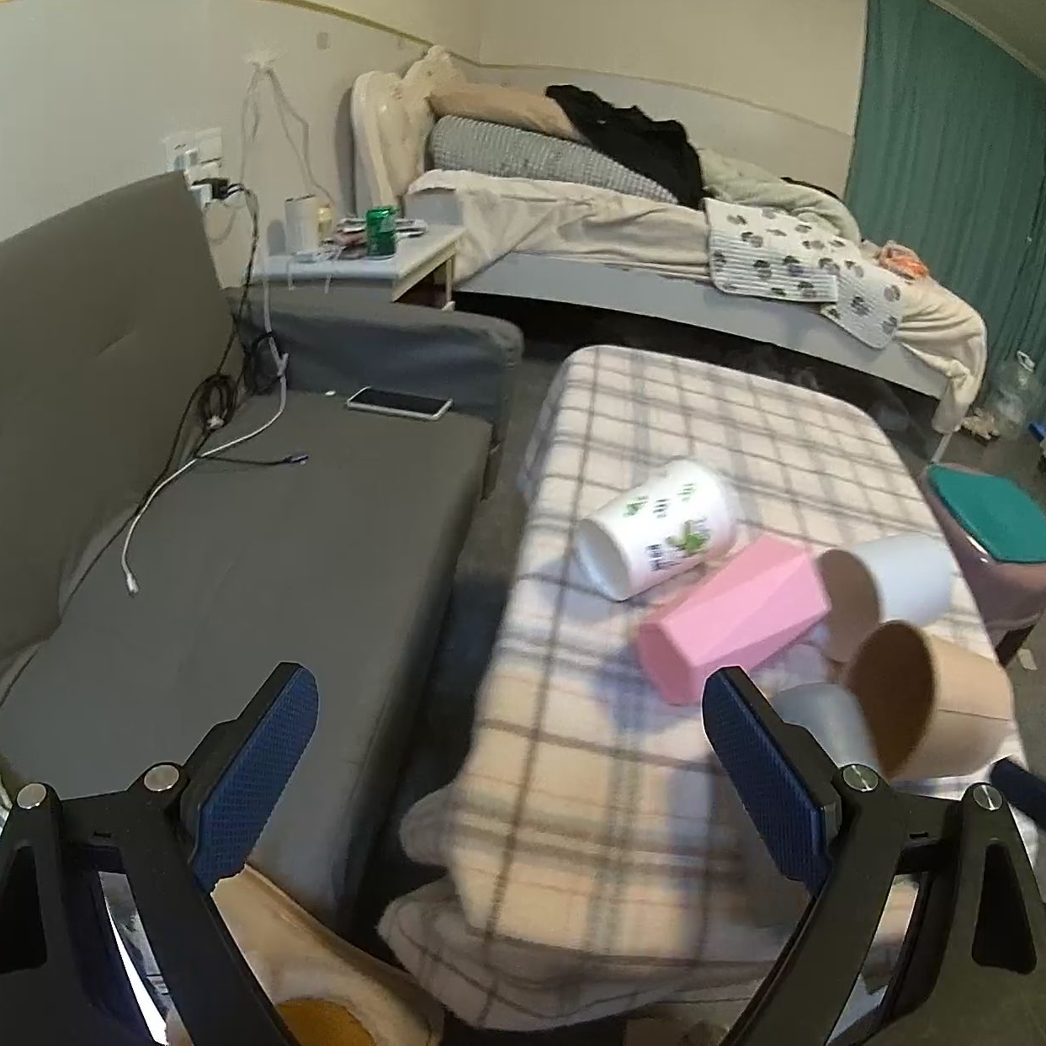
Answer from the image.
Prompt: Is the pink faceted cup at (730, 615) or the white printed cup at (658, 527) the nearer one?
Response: the pink faceted cup

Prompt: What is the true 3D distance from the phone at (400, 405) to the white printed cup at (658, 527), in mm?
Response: ~639 mm

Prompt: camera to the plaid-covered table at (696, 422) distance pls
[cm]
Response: ~47.0 cm

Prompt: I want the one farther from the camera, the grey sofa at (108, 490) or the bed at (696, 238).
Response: the bed

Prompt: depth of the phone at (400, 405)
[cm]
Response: ~82.6 cm

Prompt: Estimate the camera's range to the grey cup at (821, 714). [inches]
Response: ~7.4 in

